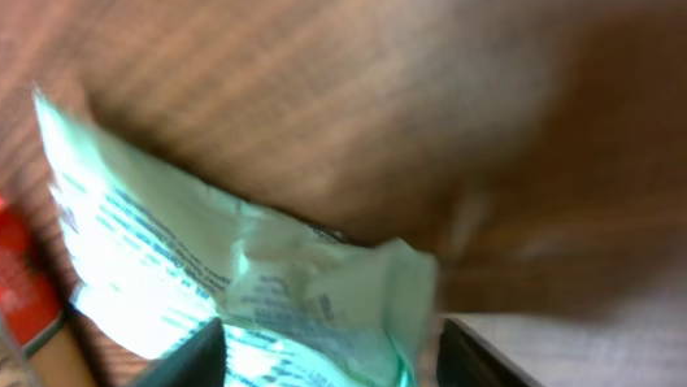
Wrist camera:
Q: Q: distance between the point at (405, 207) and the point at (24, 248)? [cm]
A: 16.5 cm
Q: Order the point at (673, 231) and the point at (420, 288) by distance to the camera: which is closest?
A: the point at (673, 231)
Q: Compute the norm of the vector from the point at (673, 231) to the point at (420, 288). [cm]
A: 5.2 cm
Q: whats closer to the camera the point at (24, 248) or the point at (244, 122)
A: the point at (244, 122)
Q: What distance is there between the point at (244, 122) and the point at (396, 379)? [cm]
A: 7.8 cm
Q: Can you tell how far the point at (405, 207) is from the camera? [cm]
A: 10.3 cm
